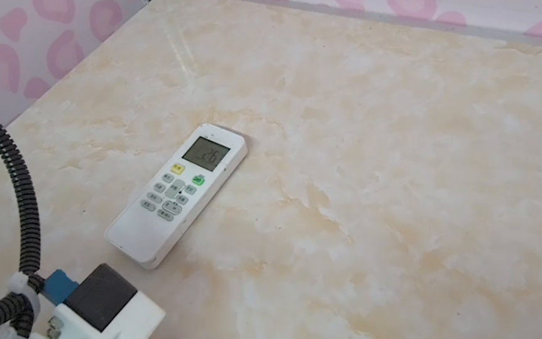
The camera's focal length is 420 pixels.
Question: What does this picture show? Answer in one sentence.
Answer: It shows a white remote control lying on a marble-patterned surface, with part of a robot gripper and its cable at the lower left.

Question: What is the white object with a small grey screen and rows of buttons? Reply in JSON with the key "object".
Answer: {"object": "remote control"}

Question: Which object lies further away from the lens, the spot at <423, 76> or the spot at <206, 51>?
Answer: the spot at <206, 51>

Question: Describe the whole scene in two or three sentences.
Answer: A white remote control with a small screen and several buttons lies on a cream and tan marble-patterned surface. Part of a gripper with a ribbed black cable shows at the lower left. Behind the surface is a white covering with pink blotches.

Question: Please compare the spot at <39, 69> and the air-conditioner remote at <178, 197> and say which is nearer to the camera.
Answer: the air-conditioner remote at <178, 197>

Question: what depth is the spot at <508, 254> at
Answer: about 27.2 cm

